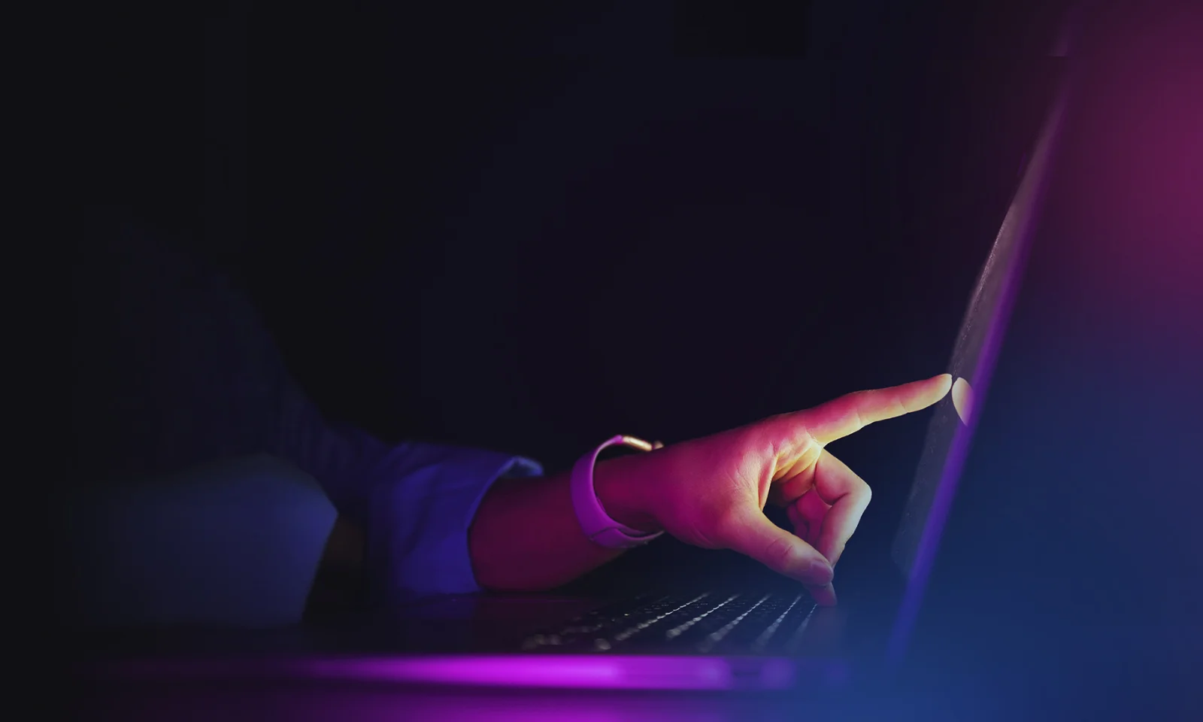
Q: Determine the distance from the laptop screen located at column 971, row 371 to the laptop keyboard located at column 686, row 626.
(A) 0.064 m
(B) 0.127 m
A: (B) 0.127 m
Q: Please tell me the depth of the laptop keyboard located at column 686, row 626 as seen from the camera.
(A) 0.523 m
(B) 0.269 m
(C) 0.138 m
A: (B) 0.269 m
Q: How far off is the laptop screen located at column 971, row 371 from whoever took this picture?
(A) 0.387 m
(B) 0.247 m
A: (B) 0.247 m
